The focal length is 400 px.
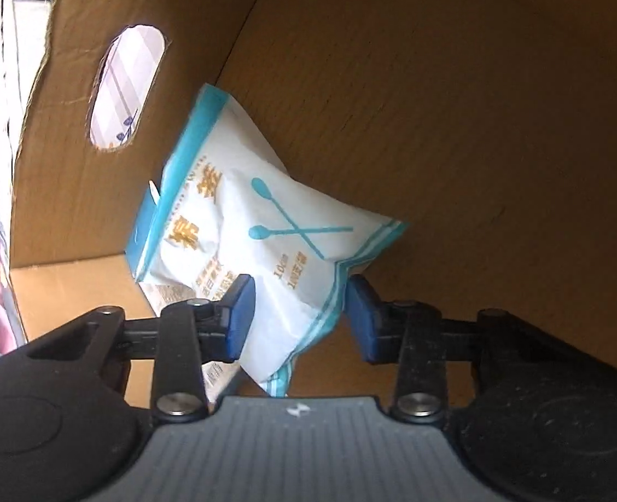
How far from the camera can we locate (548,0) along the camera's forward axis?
0.287 feet

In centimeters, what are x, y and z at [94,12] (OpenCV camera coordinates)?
(-9.8, -10.4, 14.4)

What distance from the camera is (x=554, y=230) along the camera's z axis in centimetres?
11.5

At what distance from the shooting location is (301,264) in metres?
0.134

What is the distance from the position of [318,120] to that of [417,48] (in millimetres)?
54

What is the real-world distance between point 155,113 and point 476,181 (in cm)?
17.1

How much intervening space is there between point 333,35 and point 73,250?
0.211 metres

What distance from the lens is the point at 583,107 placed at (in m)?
0.101

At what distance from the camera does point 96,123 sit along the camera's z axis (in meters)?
0.190

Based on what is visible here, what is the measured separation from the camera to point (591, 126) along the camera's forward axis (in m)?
0.101

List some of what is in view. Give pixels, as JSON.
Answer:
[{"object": "white-and-teal cotton-swab packet", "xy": [260, 231]}]

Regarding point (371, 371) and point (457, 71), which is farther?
point (371, 371)

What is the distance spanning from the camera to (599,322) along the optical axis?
108 mm

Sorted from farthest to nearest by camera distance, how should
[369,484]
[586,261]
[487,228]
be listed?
1. [487,228]
2. [586,261]
3. [369,484]

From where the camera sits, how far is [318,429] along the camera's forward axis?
5.5 cm

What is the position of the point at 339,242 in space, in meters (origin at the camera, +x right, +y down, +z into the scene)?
(0.010, -0.003, 0.132)

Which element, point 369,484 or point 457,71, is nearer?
point 369,484

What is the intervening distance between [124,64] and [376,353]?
0.583 feet
